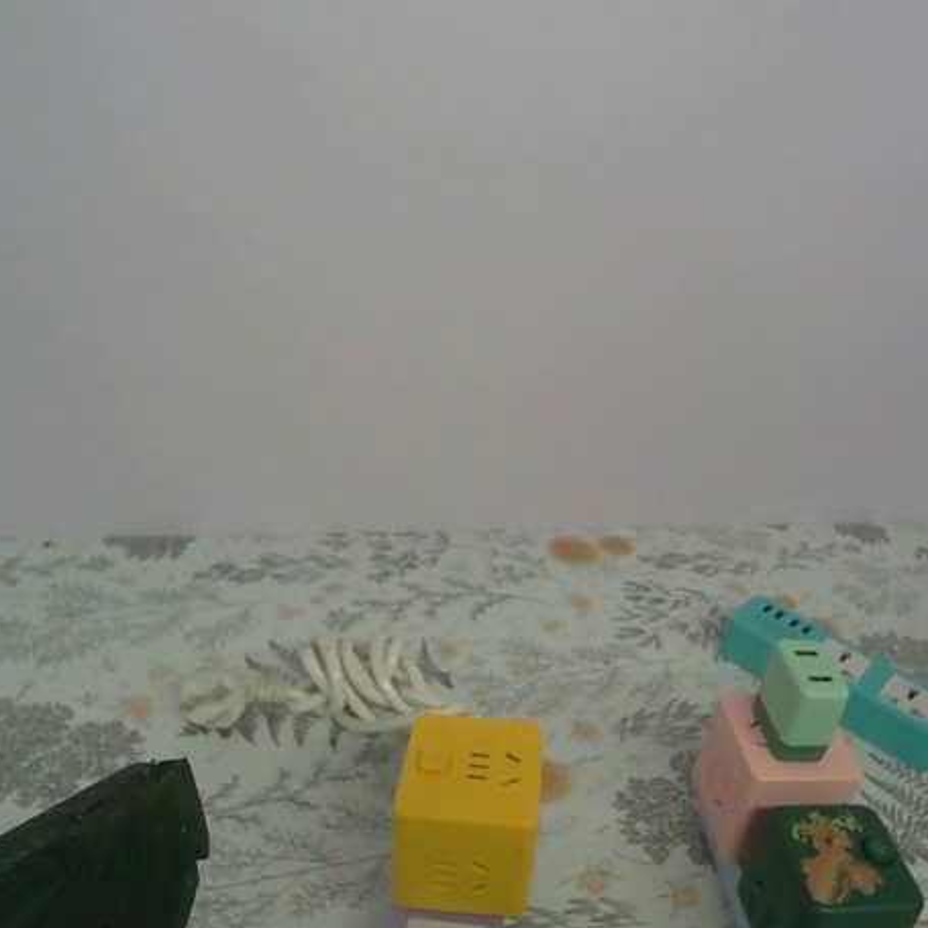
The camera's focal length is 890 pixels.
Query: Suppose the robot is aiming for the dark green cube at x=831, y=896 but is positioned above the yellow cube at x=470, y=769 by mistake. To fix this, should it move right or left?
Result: right
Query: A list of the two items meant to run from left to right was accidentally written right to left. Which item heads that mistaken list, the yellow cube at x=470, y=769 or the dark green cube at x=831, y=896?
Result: the dark green cube
